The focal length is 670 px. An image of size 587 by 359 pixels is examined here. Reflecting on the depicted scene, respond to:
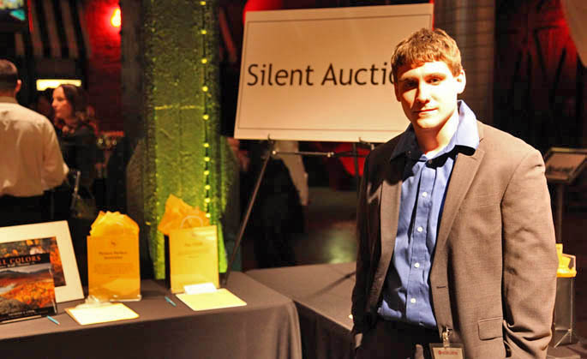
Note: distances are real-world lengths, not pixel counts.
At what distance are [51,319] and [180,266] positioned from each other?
1.83 feet

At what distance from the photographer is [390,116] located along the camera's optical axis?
2.73 meters

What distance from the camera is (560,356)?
2109 mm

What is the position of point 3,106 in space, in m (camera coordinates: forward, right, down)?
(2.98, -1.28, -0.32)

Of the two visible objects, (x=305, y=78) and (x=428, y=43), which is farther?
(x=305, y=78)

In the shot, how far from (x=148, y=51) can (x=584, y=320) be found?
137 inches

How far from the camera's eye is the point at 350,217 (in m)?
8.51

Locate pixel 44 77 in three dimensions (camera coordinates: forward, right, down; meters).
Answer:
(3.18, -1.18, -0.48)

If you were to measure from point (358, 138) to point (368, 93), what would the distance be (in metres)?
0.19

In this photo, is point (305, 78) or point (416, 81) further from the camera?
point (305, 78)

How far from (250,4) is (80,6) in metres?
0.90

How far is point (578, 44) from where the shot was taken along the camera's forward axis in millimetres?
2707

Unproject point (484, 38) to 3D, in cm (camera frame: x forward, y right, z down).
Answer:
(712, 202, -148)

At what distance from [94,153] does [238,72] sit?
123 centimetres

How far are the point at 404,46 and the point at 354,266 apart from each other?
1.88m

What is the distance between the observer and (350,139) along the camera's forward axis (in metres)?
2.76

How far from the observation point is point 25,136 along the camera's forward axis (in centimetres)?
304

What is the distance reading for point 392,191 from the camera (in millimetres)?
1726

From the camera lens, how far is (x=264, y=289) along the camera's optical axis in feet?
9.25

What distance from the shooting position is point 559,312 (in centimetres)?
219

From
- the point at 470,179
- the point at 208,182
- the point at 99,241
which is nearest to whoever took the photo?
the point at 470,179

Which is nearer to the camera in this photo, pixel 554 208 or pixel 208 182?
pixel 208 182

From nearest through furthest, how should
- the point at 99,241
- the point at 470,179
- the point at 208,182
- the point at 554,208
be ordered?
the point at 470,179
the point at 99,241
the point at 208,182
the point at 554,208
